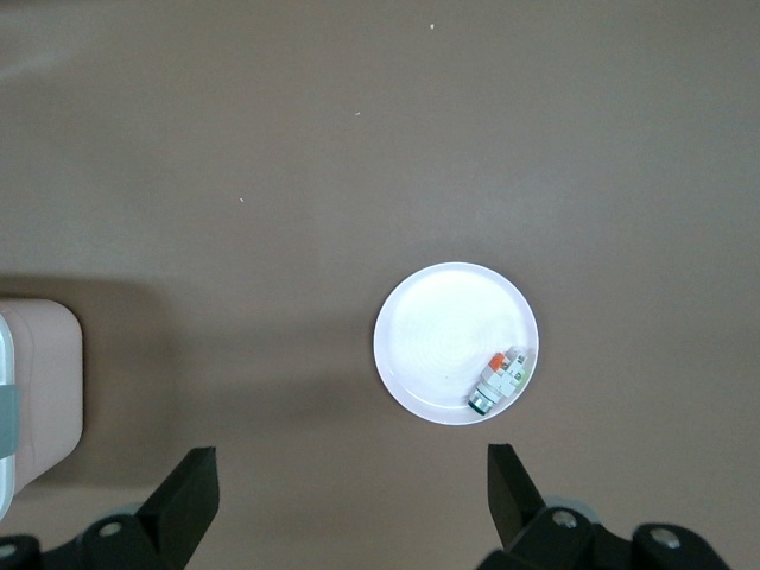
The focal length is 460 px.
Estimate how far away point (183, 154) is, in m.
0.54
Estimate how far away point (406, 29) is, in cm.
51.9
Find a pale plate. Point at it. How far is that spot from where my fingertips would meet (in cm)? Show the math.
Where the fingertips would meet: pixel (352, 454), depth ≈ 16.4 cm
Pale plate: pixel (453, 315), depth ≈ 52.8 cm
Ahead = object depth - fingertip depth = 52.8 - 16.4 = 36.4 cm
Right of the fingertips ≈ 9.1 cm
Down from the fingertips ≈ -2.7 cm
Straight-line distance = sqrt(ahead^2 + right^2 + down^2) = sqrt(36.4^2 + 9.1^2 + (-2.7)^2) = 37.6 cm
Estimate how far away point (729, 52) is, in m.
0.50
